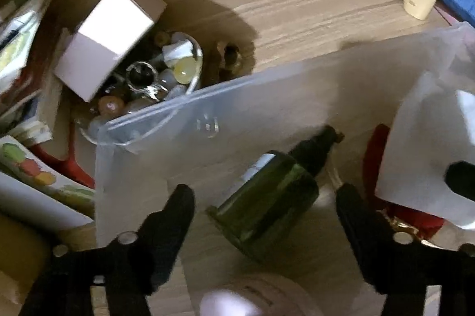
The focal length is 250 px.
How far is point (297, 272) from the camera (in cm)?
13.6
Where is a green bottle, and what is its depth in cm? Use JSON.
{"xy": [278, 188], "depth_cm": 12.7}
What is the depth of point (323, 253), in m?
0.141
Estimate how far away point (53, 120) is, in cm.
11.2
